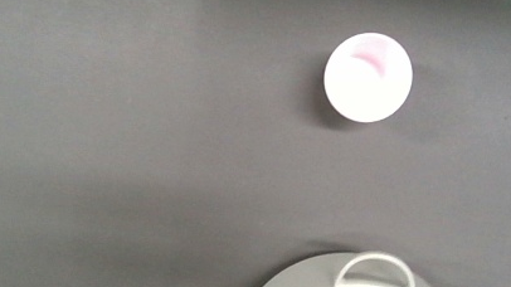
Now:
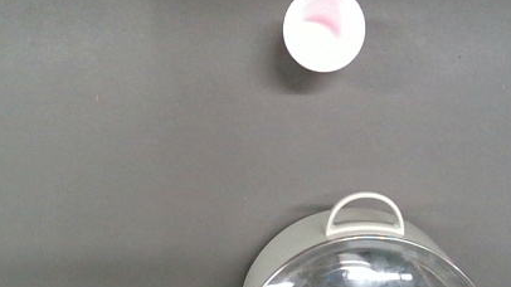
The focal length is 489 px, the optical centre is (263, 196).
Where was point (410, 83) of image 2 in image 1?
[449, 136]
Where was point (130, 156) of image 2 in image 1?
[153, 164]
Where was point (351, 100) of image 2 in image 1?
[385, 143]
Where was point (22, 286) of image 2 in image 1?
[31, 270]
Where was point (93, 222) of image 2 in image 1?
[108, 221]
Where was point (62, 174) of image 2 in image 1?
[84, 170]
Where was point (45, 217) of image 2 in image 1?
[63, 208]
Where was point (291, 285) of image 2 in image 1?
out of view
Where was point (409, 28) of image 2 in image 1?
[458, 79]
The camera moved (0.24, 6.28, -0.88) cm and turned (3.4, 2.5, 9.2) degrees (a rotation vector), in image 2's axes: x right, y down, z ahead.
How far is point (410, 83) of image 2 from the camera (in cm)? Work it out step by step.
Same point in image 1: (449, 136)
Lens distortion: small
Corrected for the turn = (449, 136) rotated by (-3.4, -2.5, -9.2) degrees = (414, 139)
Shift in y = 139 − 83 = 56 px
Pixels from centre = 139 − 196 = -57 px
Depth = (focal length × move down − pixels from centre × move ahead) ÷ shift = (489 × 6.28 − (-57) × (-0.88)) ÷ 56 = (3070.92 − 50.16) ÷ 56 = 3020.76 ÷ 56 = 53.9 cm
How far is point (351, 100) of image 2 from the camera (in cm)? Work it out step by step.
Same point in image 1: (385, 143)
Lens distortion: small
Corrected for the turn = (385, 143) rotated by (-3.4, -2.5, -9.2) degrees = (354, 156)
Shift in y = 156 − 100 = 56 px
Pixels from centre = 156 − 196 = -40 px
Depth = (focal length × move down − pixels from centre × move ahead) ÷ shift = (489 × 6.28 − (-40) × (-0.88)) ÷ 56 = (3070.92 − 35.2) ÷ 56 = 3035.72 ÷ 56 = 54.2 cm
